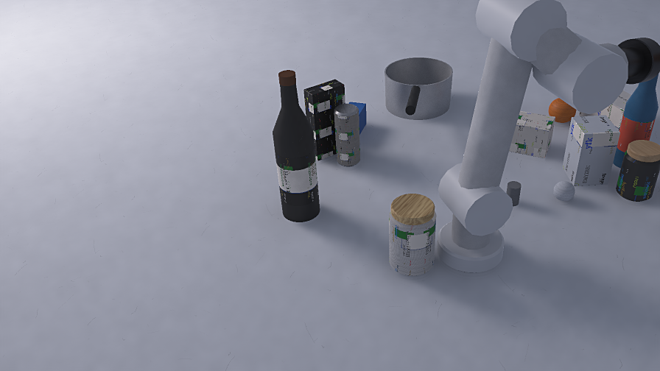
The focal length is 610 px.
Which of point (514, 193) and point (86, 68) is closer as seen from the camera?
point (514, 193)

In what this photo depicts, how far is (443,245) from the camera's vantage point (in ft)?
3.532

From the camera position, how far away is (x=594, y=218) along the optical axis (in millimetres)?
1168

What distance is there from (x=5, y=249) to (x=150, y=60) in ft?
2.989

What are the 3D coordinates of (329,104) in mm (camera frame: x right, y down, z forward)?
(-1, -178, 1334)

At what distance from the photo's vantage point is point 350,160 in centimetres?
135.2

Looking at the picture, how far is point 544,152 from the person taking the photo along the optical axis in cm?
133.9

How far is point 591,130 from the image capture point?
47.10 inches

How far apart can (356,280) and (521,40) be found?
1.574 ft

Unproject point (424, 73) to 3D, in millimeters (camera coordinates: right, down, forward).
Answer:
(251, -298, 1622)

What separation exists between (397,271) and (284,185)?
27.3 cm

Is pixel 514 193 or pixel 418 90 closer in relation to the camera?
pixel 514 193

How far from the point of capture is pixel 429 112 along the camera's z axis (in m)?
1.512

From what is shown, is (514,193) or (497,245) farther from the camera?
(514,193)

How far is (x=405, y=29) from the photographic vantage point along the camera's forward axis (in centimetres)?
203.3

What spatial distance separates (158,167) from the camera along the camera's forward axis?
1.410 meters

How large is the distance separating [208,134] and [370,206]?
0.508 metres
